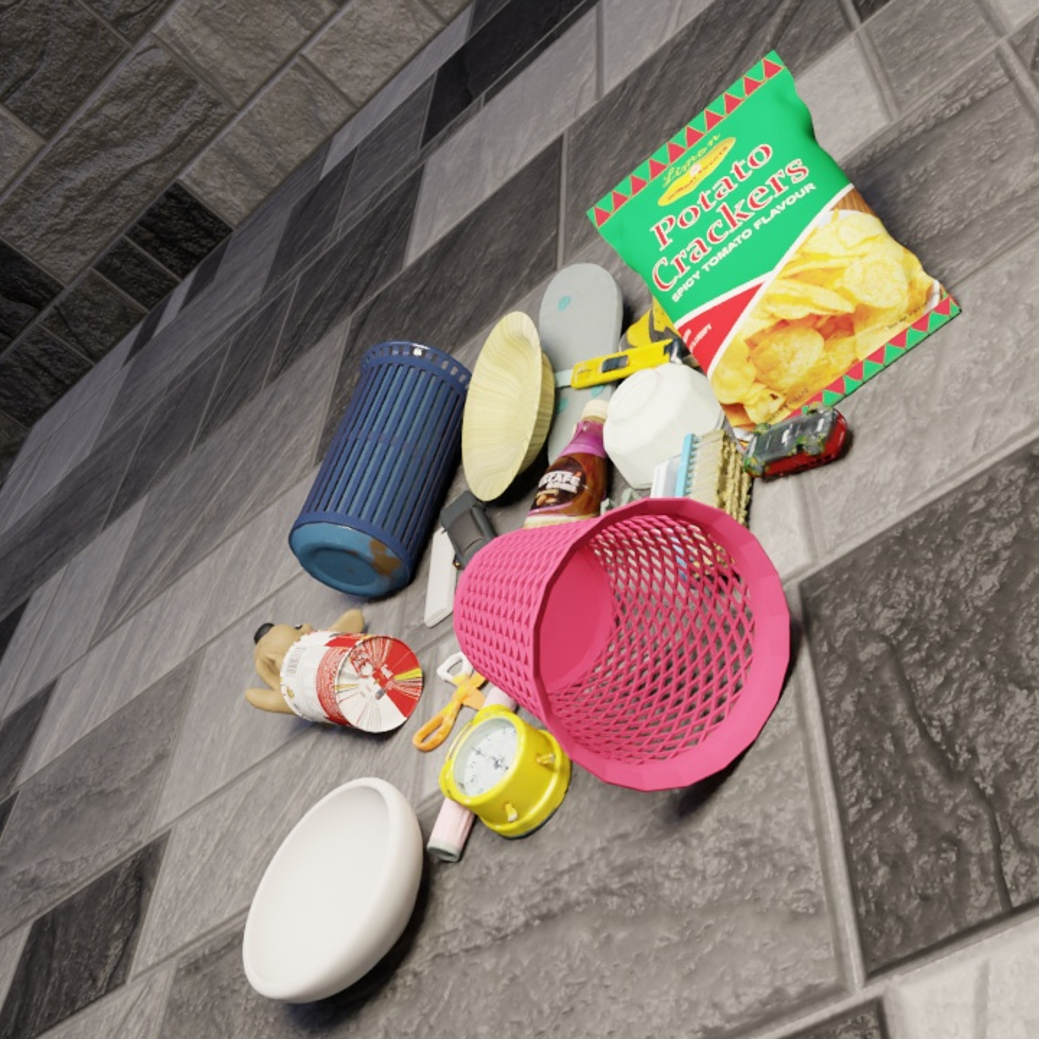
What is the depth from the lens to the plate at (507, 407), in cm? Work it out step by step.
Edges: (521, 311), (490, 501)
Real size parallel to the image plane ≈ 18.8 cm
Apparent size = √((521 - 490)² + (501 - 311)²) = 193 px
Focal length ≈ 1320 px
Distance = focal length × real size / apparent size = 1320 × 18.8 / 193 = 128.6 cm
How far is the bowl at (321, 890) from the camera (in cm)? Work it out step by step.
Edges: (402, 793), (266, 998)
Real size parallel to the image plane ≈ 18.9 cm
Apparent size = √((402 - 266)² + (998 - 793)²) = 246 px
Distance = focal length × real size / apparent size = 1320 × 18.9 / 246 = 101.4 cm
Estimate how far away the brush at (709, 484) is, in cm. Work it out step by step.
Edges: (716, 429), (715, 575)
Real size parallel to the image plane ≈ 11.1 cm
Apparent size = √((716 - 715)² + (575 - 429)²) = 146 px
Distance = focal length × real size / apparent size = 1320 × 11.1 / 146 = 100.4 cm
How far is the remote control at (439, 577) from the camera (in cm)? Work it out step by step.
Edges: (442, 529), (431, 627)
Real size parallel to the image plane ≈ 9.7 cm
Apparent size = √((442 - 431)² + (627 - 529)²) = 99 px
Distance = focal length × real size / apparent size = 1320 × 9.7 / 99 = 129.3 cm
